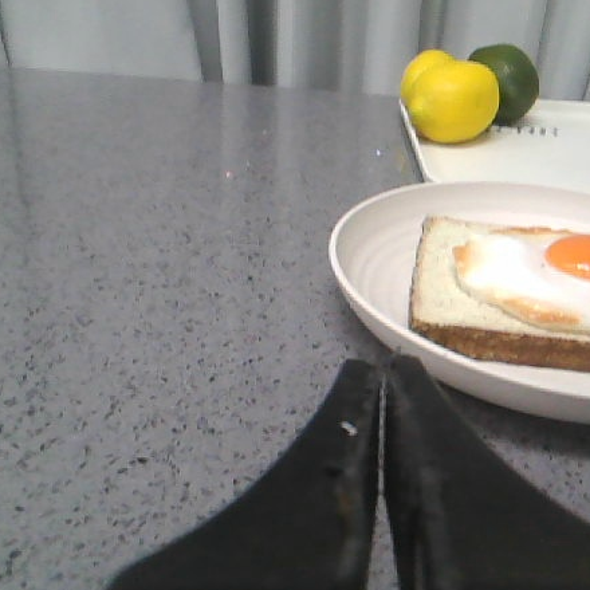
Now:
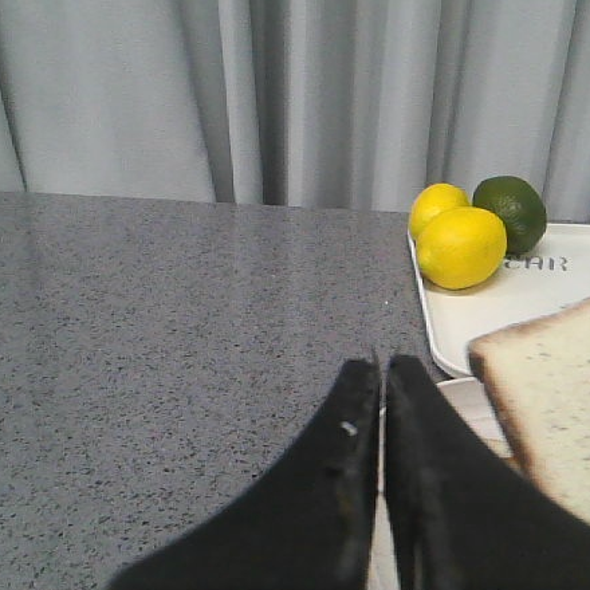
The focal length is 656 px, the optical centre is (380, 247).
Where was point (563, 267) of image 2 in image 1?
[555, 134]
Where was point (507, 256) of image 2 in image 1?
[498, 121]
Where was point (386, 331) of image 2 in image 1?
[379, 169]
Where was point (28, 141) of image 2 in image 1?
[12, 14]
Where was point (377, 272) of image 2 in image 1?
[368, 132]
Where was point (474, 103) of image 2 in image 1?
out of view
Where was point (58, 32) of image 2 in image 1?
out of view
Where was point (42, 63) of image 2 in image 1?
out of view
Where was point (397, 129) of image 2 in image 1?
[388, 5]
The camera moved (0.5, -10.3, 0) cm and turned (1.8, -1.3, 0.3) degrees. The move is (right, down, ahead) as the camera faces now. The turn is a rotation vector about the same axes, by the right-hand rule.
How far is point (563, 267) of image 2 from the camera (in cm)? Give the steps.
Same point in image 1: (555, 134)
Lens distortion: small
Without the rotation = (555, 134) rotated by (-1.8, 1.3, -0.3) degrees = (570, 154)
Shift in y = 154 - 267 = -113 px
Pixels from centre = 154 - 247 = -93 px
Depth = (focal length * move down - pixels from centre * move ahead) / shift = (656 * (-10.3) - (-93) * 0) / (-113) = (-6756.8 - 0) / (-113) = -6756.8 / (-113) = 59.8 cm
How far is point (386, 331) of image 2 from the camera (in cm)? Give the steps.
Same point in image 1: (379, 169)
Lens distortion: small
Without the rotation = (379, 169) rotated by (-1.8, 1.3, -0.3) degrees = (394, 190)
Shift in y = 190 - 331 = -141 px
Pixels from centre = 190 - 247 = -57 px
Depth = (focal length * move down - pixels from centre * move ahead) / shift = (656 * (-10.3) - (-57) * 0) / (-141) = (-6756.8 - 0) / (-141) = -6756.8 / (-141) = 47.9 cm
